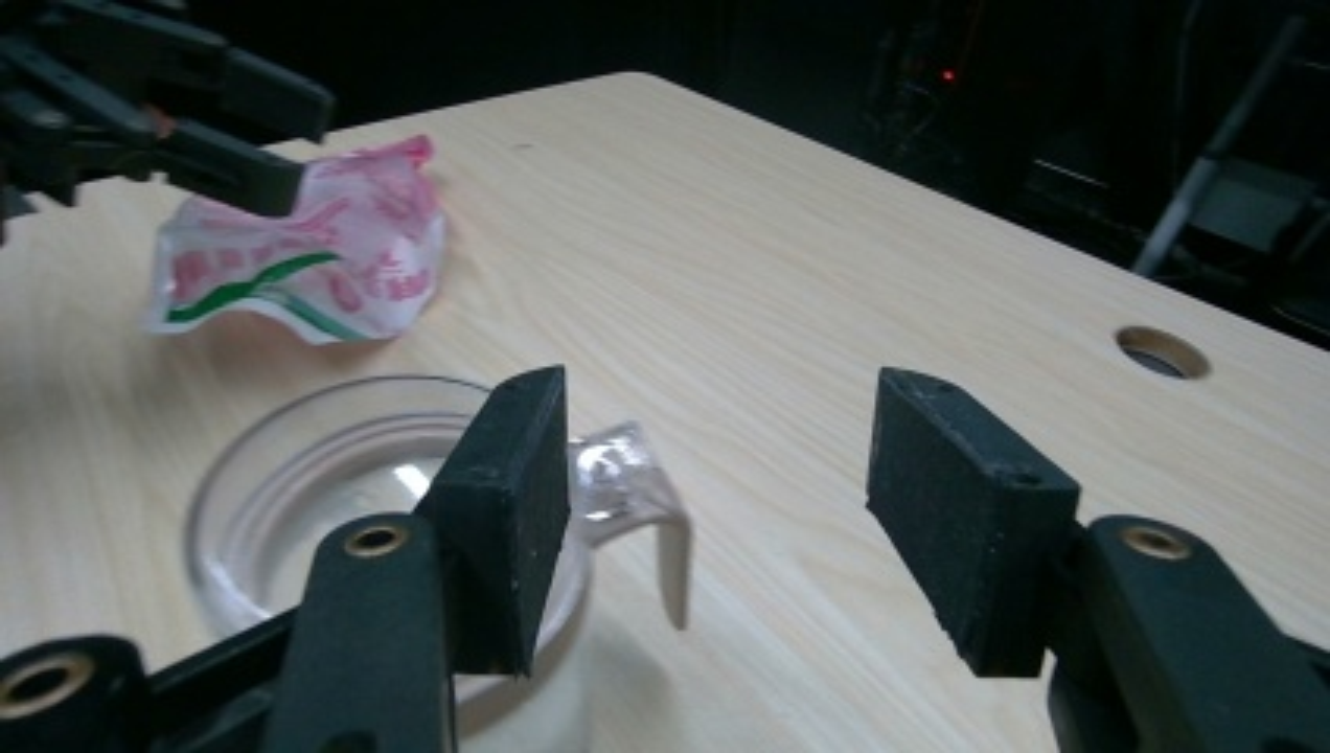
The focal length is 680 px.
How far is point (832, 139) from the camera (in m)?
1.587
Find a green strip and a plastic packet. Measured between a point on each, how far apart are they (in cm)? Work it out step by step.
Green strip: pixel (233, 290), depth ~ 28.7 cm
Plastic packet: pixel (330, 268), depth ~ 30.4 cm
Offset across the image ~ 3.5 cm
Depth offset = 30.4 - 28.7 = 1.7 cm
Total distance = sqrt(offset across the image**2 + depth offset**2) = sqrt(3.5**2 + 1.7**2) = 3.9 cm
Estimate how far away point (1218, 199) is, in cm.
132.6
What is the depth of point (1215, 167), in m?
1.294
